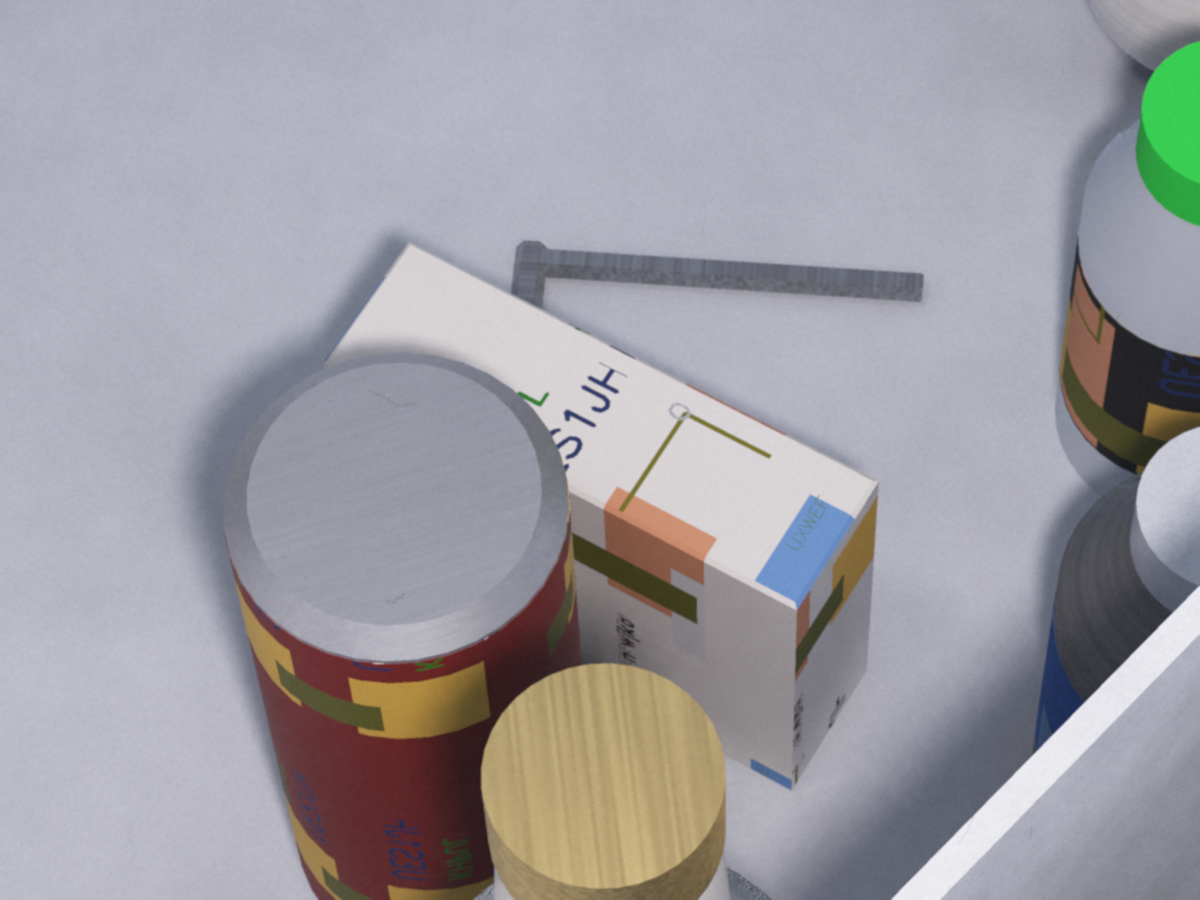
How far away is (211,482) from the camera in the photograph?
31.90 inches

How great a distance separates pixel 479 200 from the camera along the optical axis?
837 mm

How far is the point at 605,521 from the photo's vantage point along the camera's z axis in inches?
28.50

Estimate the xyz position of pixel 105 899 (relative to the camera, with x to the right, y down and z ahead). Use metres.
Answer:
(-0.088, 0.080, 0.772)

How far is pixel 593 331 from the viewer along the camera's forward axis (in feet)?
2.701

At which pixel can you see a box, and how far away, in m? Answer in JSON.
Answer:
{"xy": [671, 514], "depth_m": 0.719}

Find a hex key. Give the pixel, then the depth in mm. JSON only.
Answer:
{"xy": [703, 275], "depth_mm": 822}

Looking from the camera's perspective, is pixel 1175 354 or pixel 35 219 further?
pixel 35 219

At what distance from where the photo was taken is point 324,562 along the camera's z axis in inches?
25.67

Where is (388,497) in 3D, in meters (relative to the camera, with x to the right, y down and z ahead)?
(-0.032, 0.007, 0.657)

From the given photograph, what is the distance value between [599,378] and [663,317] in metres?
0.095

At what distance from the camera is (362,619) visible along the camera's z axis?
647mm

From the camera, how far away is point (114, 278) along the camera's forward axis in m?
0.832

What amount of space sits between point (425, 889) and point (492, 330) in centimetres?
9.5

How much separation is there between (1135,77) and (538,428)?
226mm

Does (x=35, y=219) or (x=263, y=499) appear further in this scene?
(x=35, y=219)

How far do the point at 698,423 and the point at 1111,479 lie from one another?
0.105 metres

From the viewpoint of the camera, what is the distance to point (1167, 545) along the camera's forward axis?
0.681 meters

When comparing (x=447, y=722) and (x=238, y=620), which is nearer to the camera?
(x=447, y=722)
